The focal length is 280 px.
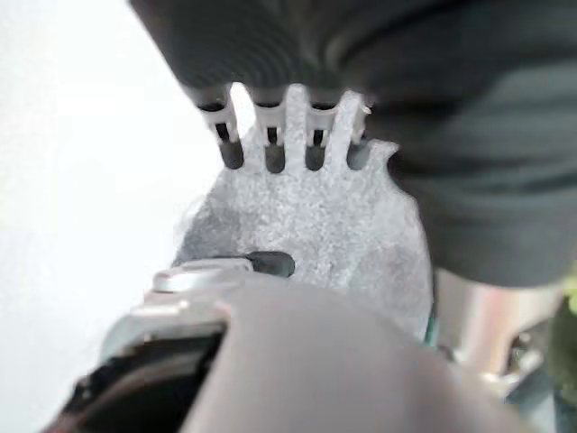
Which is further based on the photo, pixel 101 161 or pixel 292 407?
pixel 101 161

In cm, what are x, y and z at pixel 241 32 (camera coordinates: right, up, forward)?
(-1.8, 6.6, 9.3)

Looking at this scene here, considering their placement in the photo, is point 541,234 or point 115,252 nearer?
point 541,234

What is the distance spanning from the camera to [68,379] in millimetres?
649

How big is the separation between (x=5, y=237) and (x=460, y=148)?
3.031ft

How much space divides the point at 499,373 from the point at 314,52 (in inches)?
6.64

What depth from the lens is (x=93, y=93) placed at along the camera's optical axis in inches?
26.22

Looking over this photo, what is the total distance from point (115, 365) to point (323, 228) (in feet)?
1.962

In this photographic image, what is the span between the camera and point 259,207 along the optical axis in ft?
2.201

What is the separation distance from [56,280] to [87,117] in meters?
0.386

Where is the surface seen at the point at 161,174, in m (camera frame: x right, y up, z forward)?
(-0.318, 0.138, 0.670)

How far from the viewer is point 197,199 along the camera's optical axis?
67.0 cm

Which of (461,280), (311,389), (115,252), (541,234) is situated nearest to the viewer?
(541,234)

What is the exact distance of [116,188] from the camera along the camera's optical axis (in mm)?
663

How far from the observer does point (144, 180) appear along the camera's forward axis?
666 mm

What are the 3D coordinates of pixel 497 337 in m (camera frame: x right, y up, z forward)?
(0.093, -0.049, 0.131)

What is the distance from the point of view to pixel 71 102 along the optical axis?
26.09 inches

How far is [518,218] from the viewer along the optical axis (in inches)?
2.50

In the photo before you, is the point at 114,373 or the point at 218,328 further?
the point at 218,328

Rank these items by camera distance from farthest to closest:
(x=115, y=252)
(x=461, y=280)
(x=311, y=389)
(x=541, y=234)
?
(x=115, y=252) > (x=461, y=280) > (x=311, y=389) > (x=541, y=234)

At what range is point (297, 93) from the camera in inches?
27.25

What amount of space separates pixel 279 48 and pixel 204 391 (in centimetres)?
11.8

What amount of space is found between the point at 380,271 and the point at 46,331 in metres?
0.800
